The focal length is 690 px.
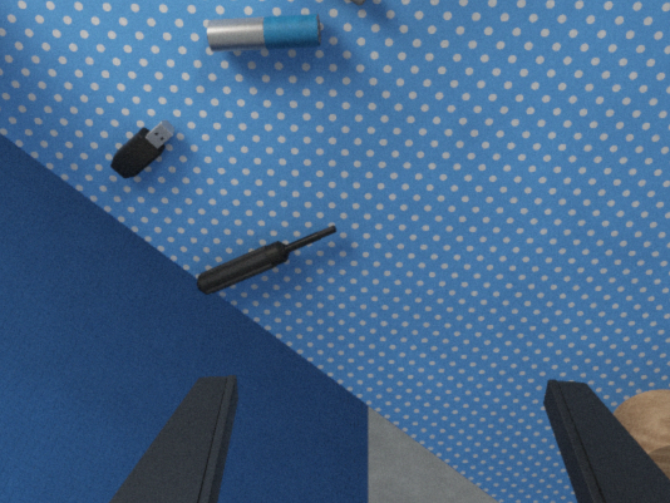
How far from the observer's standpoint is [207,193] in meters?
0.371

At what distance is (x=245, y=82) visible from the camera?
0.332 metres

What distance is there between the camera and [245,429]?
86.7cm

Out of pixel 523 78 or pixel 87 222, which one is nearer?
pixel 523 78

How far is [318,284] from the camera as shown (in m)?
0.405

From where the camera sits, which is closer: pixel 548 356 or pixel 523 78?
pixel 523 78

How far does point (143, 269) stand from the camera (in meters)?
0.896

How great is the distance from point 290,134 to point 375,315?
0.130 meters

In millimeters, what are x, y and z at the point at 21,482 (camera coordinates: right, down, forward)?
(-278, 205, 619)

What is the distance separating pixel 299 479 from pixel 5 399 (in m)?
0.386

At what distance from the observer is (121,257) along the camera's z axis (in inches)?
34.52

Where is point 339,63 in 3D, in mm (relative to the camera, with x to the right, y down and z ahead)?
(2, -90, 325)

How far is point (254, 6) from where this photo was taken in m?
0.311

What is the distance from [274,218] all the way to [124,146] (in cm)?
8.7

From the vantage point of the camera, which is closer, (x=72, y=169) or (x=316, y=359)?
(x=72, y=169)

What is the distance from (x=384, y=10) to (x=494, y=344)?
8.65 inches

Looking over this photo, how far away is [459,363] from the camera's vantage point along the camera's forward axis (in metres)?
0.439
